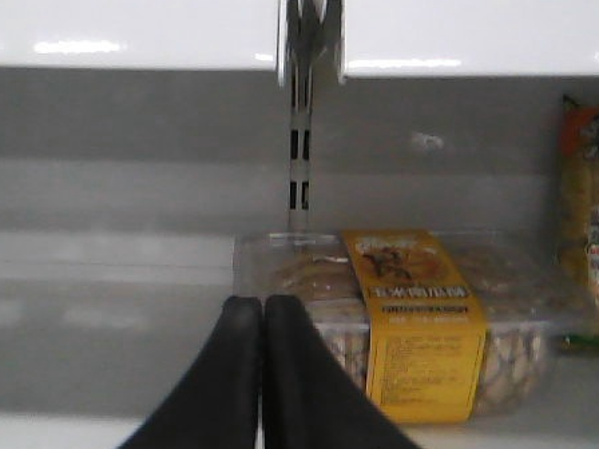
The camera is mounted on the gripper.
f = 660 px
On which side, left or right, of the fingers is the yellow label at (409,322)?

Right

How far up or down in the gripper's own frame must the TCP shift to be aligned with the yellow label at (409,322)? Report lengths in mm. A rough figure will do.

Down 165 mm

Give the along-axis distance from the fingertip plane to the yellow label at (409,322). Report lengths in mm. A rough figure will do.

259 mm

